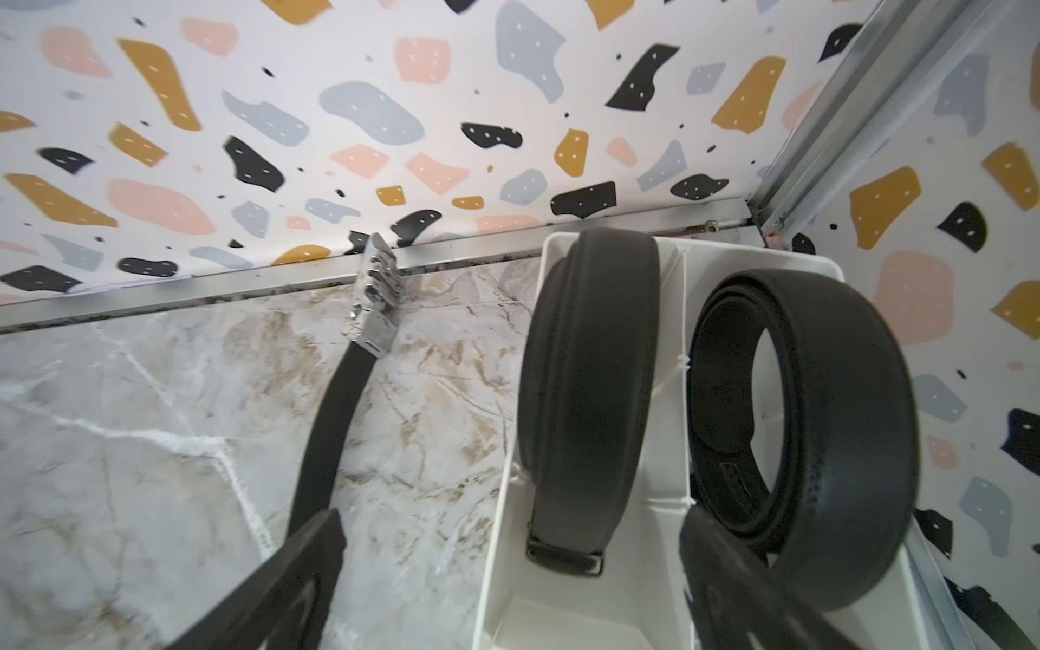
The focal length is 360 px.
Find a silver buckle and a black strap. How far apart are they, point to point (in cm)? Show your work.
Silver buckle: at (370, 328), depth ≈ 25.0 cm
Black strap: at (319, 463), depth ≈ 22.5 cm
Gap in the image plane ≈ 8.1 cm
Depth gap = 25.0 - 22.5 = 2.5 cm
Straight-line distance = sqrt(gap in the image plane^2 + depth gap^2) = sqrt(8.1^2 + 2.5^2) = 8.5 cm
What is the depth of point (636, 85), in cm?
23.0
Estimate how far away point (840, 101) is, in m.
0.239
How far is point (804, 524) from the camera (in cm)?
12.5
